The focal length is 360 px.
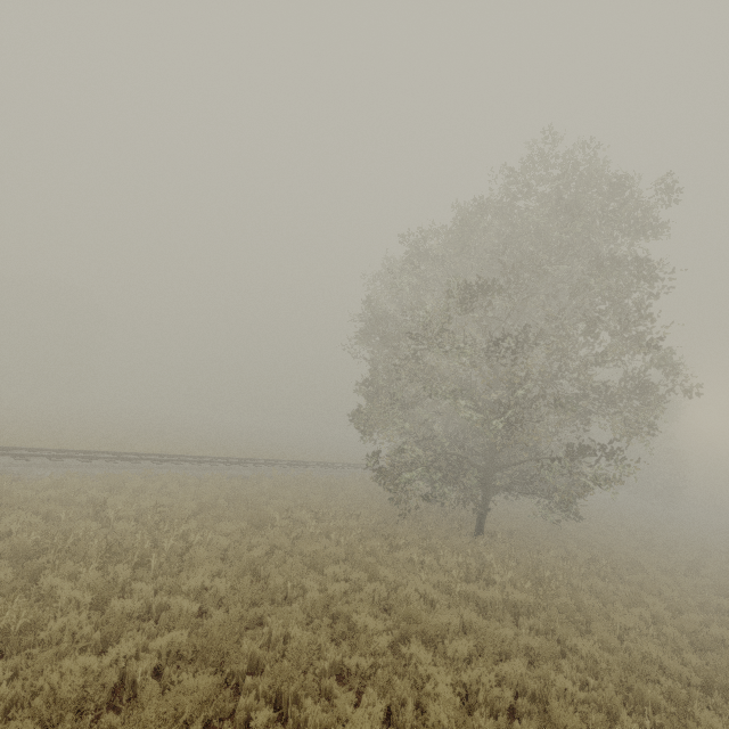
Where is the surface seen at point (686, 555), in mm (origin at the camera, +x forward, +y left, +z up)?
(21766, -19215, -11393)

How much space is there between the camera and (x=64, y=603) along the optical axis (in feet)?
21.1

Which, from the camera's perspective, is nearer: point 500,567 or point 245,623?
point 245,623

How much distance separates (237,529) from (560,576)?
36.8 feet

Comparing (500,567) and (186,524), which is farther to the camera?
(500,567)

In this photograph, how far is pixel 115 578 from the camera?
7.85 meters

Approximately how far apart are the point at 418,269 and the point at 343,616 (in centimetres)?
1346

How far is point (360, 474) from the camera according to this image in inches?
1210

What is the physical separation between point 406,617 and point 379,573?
1.62 m

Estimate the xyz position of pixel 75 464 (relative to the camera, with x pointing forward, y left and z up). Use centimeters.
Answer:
(1620, 1284, -443)

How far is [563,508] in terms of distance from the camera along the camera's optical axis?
1903 centimetres

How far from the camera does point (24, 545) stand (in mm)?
8477

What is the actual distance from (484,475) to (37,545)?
16288mm

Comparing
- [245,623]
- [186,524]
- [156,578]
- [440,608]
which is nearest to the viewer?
[245,623]

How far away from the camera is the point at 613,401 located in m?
15.4

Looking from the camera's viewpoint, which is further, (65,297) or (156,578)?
(65,297)

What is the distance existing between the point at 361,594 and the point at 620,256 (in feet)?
48.5

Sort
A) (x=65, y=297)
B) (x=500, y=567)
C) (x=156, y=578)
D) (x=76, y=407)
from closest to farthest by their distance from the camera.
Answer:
1. (x=156, y=578)
2. (x=500, y=567)
3. (x=76, y=407)
4. (x=65, y=297)

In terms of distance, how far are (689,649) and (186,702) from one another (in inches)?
468

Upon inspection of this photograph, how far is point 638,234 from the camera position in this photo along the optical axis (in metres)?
13.4

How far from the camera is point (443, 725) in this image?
17.2 ft

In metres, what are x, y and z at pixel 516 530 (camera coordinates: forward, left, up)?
(19.31, -8.06, -8.78)

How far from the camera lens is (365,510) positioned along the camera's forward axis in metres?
17.2
